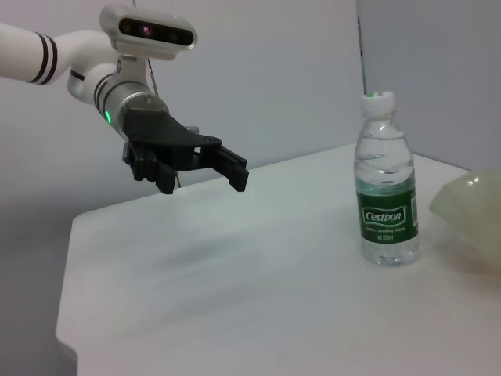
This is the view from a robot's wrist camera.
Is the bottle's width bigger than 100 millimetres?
No.
